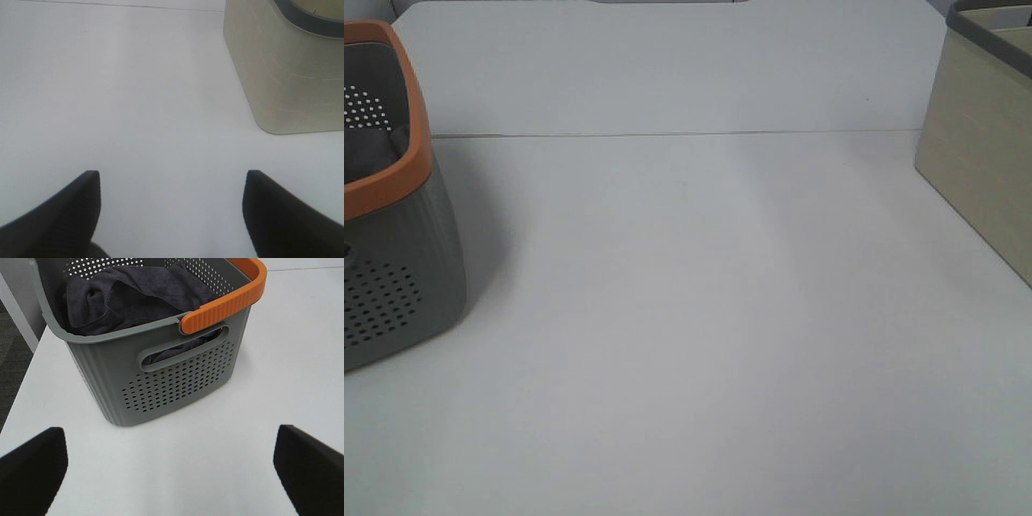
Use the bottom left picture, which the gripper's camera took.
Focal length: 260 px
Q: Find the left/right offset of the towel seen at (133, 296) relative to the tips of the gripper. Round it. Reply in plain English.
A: The lateral move that lines the hand up with the towel seen at (133, 296) is 5 centimeters to the left.
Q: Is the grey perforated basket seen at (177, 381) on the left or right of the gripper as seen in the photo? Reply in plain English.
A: With the gripper as reference, the grey perforated basket seen at (177, 381) sits to the right.
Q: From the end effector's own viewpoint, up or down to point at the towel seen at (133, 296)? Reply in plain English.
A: Going by the hand-eye camera, the hand must shift toward the towel seen at (133, 296) up.
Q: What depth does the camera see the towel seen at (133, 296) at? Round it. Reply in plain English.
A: From where the picture was taken, the towel seen at (133, 296) is about 43 centimeters away.
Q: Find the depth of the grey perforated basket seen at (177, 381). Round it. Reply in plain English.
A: The estimated depth of the grey perforated basket seen at (177, 381) from the camera is 36 centimeters.
